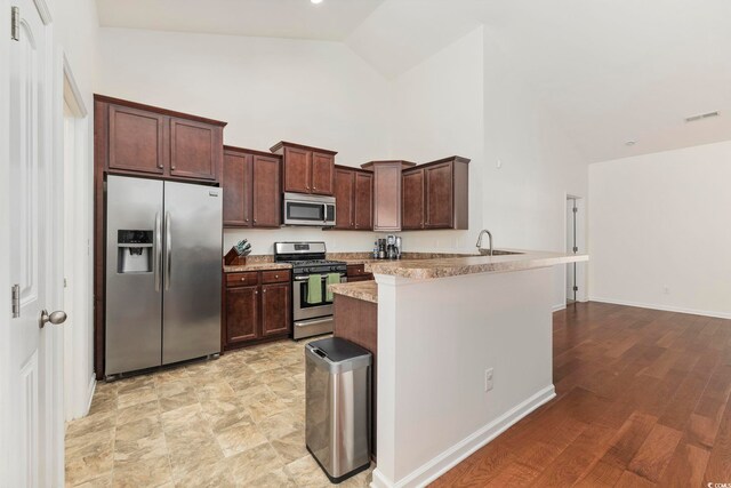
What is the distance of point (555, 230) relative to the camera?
5.65 meters

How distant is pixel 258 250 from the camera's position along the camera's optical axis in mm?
4340

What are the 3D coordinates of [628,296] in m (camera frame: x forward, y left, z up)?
(6.10, -5.01, -1.00)

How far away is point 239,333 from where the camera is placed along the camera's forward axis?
3.59 metres

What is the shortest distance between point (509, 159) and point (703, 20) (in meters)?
2.28

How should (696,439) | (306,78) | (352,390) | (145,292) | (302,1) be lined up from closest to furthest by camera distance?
(352,390), (696,439), (145,292), (302,1), (306,78)

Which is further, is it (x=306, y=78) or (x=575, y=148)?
(x=575, y=148)

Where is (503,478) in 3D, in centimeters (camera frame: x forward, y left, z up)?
(167, -72, -122)

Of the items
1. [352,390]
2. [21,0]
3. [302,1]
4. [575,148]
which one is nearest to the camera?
[21,0]

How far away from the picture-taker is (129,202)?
279cm

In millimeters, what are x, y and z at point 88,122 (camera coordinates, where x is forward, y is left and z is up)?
(2426, 2098, 917)

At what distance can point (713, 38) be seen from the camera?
3596mm

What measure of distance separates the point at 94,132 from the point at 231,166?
132 cm

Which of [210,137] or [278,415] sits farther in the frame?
[210,137]

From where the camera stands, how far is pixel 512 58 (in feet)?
14.7

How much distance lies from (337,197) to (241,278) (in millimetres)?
1866

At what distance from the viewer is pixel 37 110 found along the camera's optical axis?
1.20 meters

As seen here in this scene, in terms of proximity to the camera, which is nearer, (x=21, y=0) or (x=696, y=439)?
(x=21, y=0)

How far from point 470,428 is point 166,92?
4.54 metres

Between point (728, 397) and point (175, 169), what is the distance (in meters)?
5.14

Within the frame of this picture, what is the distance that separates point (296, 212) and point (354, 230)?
115 centimetres

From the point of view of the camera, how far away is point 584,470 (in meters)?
1.73

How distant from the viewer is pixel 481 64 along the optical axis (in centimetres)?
418
